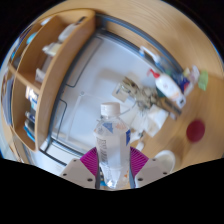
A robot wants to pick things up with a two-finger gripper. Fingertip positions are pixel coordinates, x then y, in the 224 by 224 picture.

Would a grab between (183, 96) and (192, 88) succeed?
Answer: No

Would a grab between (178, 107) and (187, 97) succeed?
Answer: Yes

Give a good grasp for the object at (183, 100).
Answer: [[177, 106], [187, 97]]

